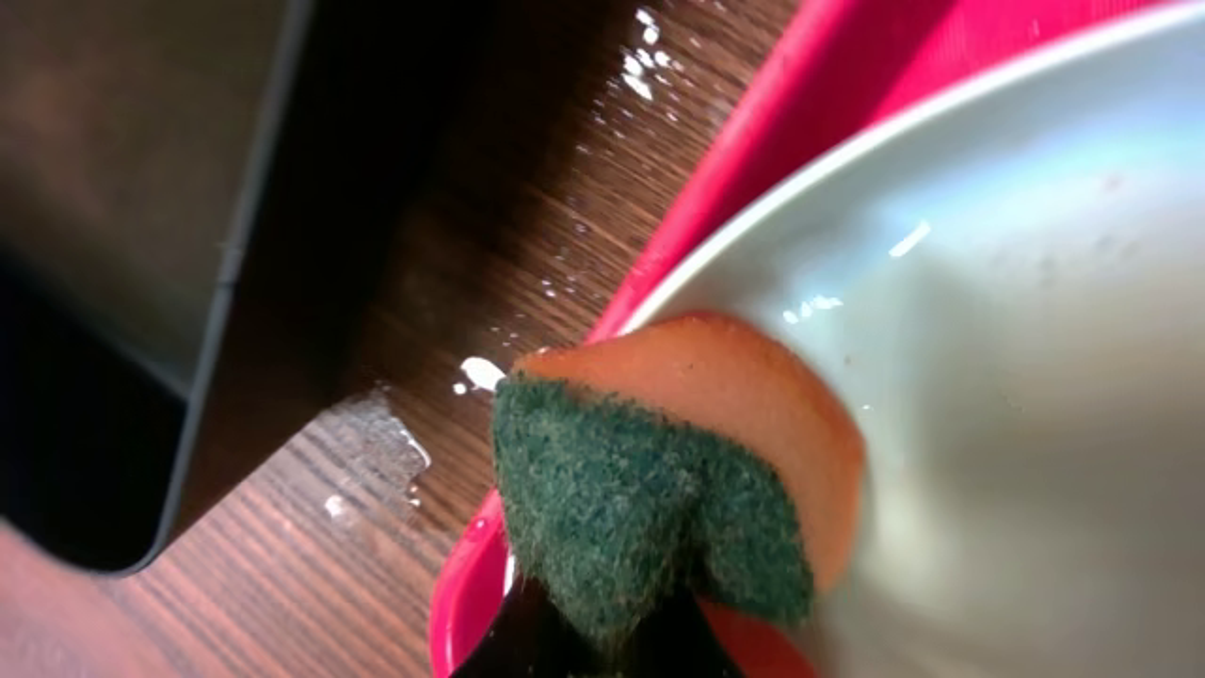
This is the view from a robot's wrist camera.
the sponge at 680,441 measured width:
3.5 cm
